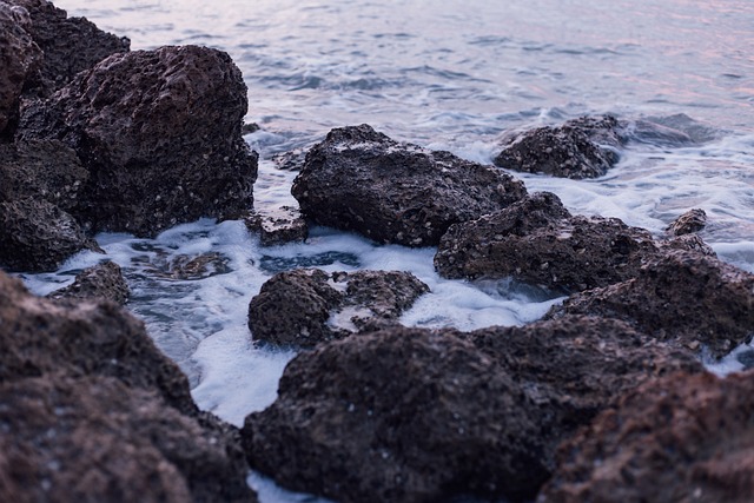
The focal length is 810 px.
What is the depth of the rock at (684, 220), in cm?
547.9
